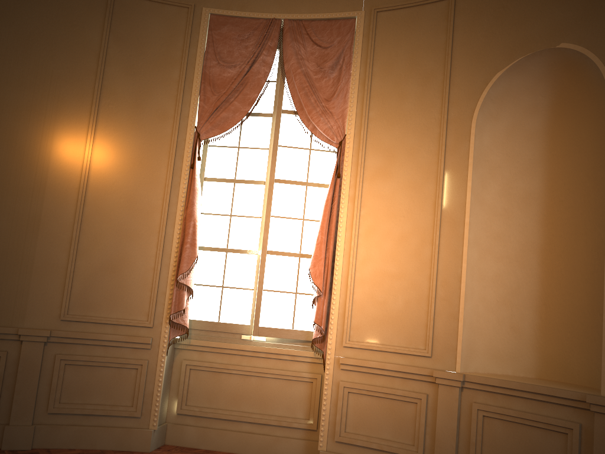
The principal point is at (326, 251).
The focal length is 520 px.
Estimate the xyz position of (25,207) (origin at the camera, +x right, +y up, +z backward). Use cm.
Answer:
(-235, 34, -408)

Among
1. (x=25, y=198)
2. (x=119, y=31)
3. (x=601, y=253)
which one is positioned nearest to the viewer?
(x=601, y=253)

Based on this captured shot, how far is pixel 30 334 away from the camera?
3.96 metres

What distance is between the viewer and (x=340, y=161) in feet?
14.1

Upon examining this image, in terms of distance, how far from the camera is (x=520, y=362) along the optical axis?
3.79 metres

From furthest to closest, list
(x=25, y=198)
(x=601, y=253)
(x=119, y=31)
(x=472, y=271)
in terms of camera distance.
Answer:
(x=119, y=31) → (x=25, y=198) → (x=472, y=271) → (x=601, y=253)

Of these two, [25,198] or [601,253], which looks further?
[25,198]

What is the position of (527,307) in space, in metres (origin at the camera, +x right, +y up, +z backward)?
(1.47, -0.41, -3.83)

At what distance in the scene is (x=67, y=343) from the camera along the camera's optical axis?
411cm

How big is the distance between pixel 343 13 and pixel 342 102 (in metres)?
0.79

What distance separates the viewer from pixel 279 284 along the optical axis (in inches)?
174

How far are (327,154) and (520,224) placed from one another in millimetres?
1708

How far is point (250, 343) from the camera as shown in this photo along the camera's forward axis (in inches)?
174

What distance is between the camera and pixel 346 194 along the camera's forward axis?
13.9 feet

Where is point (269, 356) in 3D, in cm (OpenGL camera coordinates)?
(-48, -88, -440)

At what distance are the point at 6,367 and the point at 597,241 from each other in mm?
4353

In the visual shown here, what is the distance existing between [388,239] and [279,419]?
5.69 ft

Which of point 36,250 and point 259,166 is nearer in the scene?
point 36,250

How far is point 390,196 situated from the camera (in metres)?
4.11

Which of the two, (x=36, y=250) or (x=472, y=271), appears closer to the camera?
(x=472, y=271)

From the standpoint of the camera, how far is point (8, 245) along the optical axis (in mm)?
4013

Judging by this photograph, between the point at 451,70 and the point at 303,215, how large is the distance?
165 cm

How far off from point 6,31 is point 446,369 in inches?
167
